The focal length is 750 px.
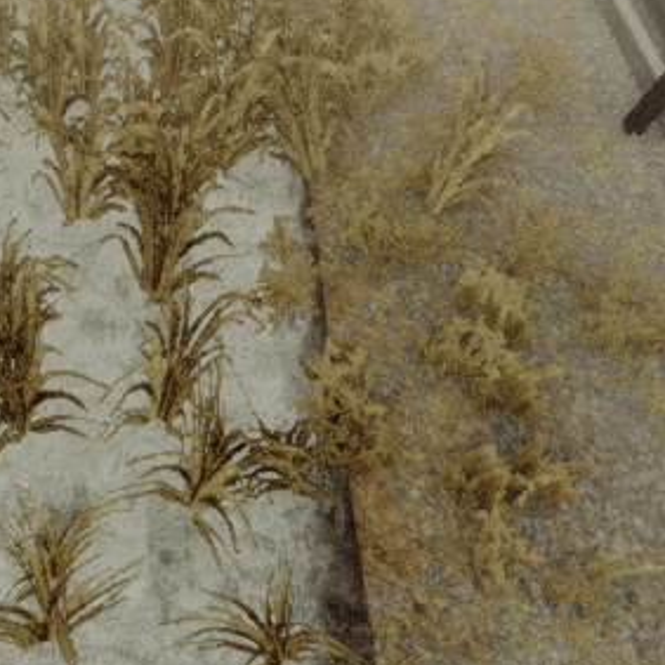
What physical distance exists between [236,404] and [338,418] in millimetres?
723

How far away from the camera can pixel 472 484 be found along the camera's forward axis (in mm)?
5079

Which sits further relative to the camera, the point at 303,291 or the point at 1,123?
the point at 1,123

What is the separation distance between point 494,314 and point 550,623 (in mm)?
2033

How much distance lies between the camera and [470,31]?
309 inches

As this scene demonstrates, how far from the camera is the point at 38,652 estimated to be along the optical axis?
4429mm

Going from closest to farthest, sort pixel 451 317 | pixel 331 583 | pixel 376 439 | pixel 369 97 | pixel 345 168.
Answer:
pixel 331 583 → pixel 376 439 → pixel 451 317 → pixel 345 168 → pixel 369 97

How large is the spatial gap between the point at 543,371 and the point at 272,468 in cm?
215

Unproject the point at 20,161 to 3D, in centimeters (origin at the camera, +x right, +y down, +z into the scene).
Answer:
(-262, -143, 588)

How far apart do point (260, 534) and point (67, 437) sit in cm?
143

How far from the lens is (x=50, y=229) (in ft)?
18.6

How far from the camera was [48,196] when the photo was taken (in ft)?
19.0

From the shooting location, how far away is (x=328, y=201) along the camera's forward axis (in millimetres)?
6290

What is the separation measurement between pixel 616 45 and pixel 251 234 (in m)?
4.89

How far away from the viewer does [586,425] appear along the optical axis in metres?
5.81

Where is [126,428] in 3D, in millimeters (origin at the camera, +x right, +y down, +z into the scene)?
(-1438, 636, 5168)

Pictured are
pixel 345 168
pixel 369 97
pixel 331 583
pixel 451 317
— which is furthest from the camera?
pixel 369 97

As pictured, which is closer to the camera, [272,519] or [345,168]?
[272,519]

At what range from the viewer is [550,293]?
634 cm

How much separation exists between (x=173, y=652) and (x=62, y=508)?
1.08 metres

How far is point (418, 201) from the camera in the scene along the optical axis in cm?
642

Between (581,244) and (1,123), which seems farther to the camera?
(581,244)

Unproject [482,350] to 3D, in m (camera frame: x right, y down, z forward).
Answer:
(0.98, 0.08, 5.46)
